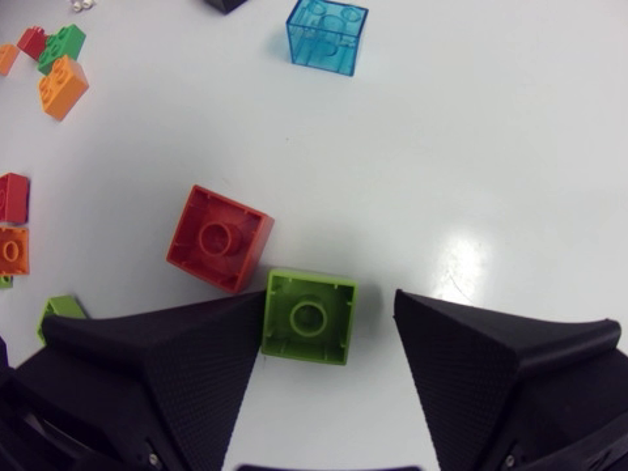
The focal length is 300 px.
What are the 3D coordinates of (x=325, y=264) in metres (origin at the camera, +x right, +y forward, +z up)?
(0.005, 0.124, -0.012)

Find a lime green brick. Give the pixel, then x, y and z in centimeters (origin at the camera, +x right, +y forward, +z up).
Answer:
(309, 315), at (-0.2, 11.0, -3.0)

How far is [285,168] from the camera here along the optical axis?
0.13 metres

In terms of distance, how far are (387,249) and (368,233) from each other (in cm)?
1.1

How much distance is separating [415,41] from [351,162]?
3.16 inches

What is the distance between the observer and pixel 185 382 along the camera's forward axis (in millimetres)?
58

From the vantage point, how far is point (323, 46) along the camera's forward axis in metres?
0.11

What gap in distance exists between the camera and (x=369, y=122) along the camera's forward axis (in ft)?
0.41

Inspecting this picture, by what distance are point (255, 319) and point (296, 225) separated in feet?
0.14

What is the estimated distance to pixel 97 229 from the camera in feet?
0.42

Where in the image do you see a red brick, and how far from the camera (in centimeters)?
(219, 236), 11.2 centimeters

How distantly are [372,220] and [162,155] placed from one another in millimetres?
105

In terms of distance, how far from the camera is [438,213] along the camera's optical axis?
123mm

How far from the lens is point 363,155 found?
0.12 meters

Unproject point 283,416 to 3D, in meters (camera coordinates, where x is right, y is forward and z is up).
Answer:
(-0.016, 0.122, -0.086)

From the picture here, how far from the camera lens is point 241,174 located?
127 millimetres
